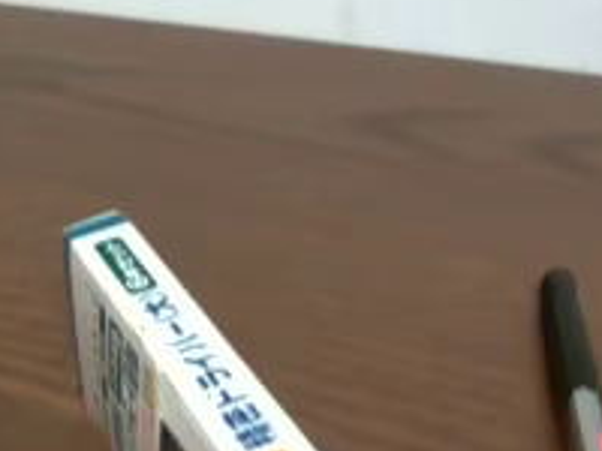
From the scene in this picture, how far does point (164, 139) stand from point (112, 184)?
0.052 m

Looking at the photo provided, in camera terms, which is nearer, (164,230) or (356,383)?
(356,383)

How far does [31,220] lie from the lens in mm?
429

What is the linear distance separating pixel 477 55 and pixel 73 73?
0.788 ft

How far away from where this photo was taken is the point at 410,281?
0.428 m

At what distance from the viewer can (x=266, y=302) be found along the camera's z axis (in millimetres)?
403

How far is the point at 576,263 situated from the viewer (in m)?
0.454

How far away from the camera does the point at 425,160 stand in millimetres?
514

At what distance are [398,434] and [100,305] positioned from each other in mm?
125

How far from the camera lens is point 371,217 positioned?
465 millimetres

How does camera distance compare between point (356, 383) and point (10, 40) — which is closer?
point (356, 383)

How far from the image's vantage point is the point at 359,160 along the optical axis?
50.7cm

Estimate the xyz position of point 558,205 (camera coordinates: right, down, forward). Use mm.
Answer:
(114, -9, 491)

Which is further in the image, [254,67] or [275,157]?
[254,67]

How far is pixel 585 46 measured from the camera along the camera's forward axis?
24.19 inches

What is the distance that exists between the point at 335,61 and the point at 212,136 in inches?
4.92

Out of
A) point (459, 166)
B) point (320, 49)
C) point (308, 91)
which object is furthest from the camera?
point (320, 49)

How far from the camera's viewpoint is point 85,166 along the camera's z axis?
18.62 inches

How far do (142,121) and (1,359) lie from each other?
19.9 cm

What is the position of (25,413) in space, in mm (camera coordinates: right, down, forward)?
(-96, 66, 331)

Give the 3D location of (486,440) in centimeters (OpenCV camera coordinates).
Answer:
(6.1, 7.4, 35.5)

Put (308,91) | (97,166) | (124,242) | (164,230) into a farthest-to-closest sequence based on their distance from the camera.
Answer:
(308,91)
(97,166)
(164,230)
(124,242)

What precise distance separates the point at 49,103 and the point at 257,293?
0.638 feet
